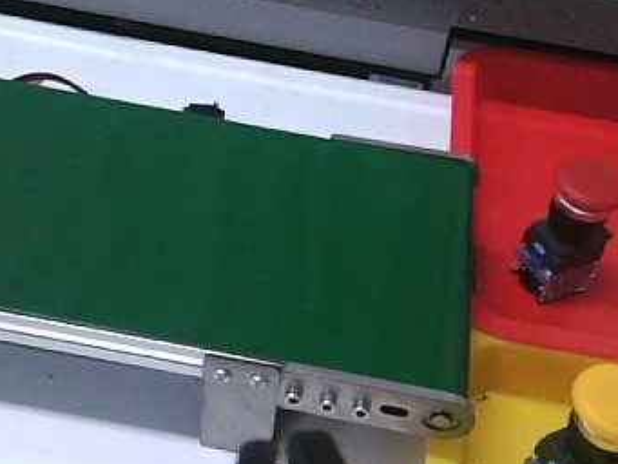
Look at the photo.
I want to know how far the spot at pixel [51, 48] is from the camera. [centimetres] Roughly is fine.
61 cm, roughly.
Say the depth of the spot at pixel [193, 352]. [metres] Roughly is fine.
Close to 0.37 m.
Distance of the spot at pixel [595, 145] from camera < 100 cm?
Yes
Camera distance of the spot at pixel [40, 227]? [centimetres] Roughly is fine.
I'd estimate 40 cm.
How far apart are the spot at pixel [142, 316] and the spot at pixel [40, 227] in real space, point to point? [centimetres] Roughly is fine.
Close to 7 cm.
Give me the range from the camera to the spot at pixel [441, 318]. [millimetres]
393 mm from the camera.
